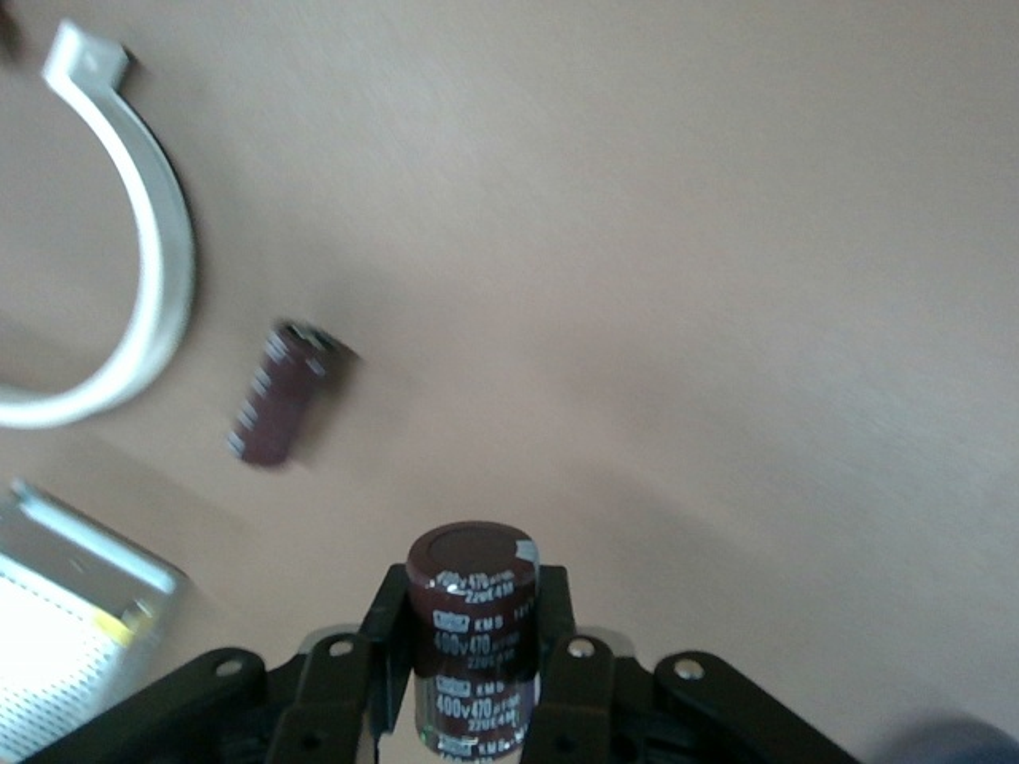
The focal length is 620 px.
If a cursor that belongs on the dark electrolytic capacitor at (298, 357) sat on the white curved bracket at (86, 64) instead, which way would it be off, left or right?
Left

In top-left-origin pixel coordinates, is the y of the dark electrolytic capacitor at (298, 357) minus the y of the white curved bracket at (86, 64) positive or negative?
Positive

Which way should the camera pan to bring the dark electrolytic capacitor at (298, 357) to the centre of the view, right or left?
Left

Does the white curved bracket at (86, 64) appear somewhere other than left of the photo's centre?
No

